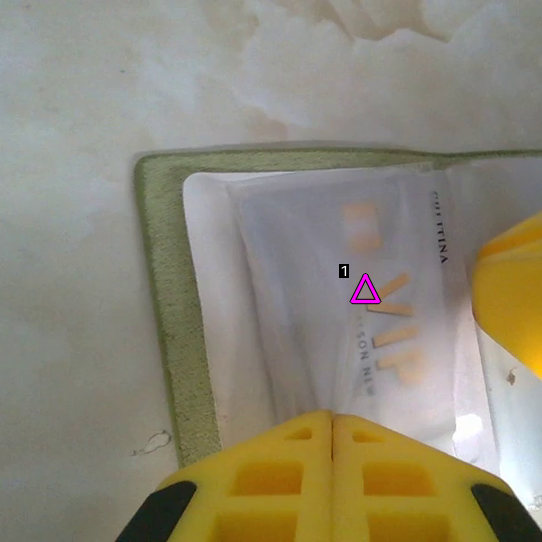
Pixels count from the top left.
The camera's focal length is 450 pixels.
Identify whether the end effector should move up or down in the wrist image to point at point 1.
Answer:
up
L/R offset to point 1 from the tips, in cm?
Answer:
right 0.8
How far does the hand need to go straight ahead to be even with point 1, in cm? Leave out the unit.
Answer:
2.3
